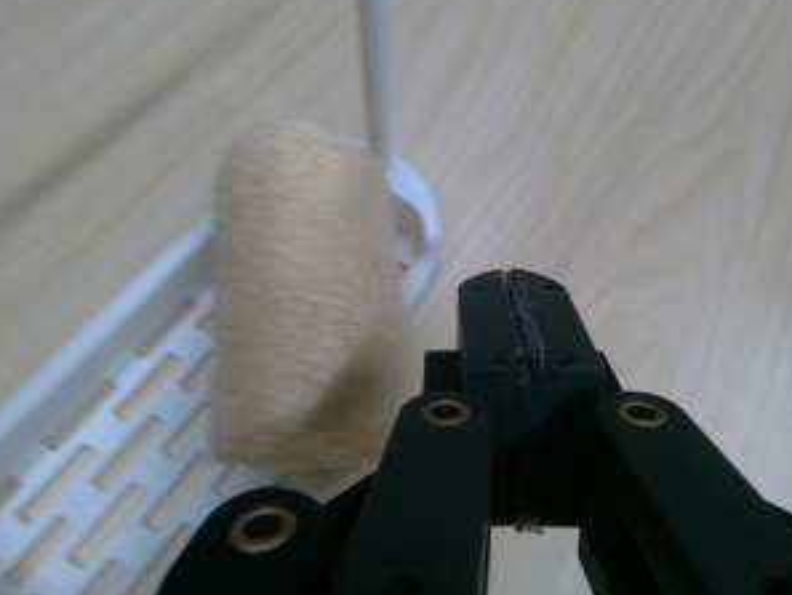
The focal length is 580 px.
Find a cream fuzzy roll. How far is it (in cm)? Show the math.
Location: (302, 310)
Edges: (312, 126), (312, 470)
Span in pixels = 470 - 126 = 344 px
True span ≈ 8.1 cm
Distance = focal length · true span / span in pixels = 580 · 8.1 / 344 = 13.7 cm
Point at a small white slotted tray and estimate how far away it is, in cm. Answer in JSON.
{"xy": [62, 454], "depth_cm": 15.5}
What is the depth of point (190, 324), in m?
0.174
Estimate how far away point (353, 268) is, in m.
0.133
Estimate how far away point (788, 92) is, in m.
0.247
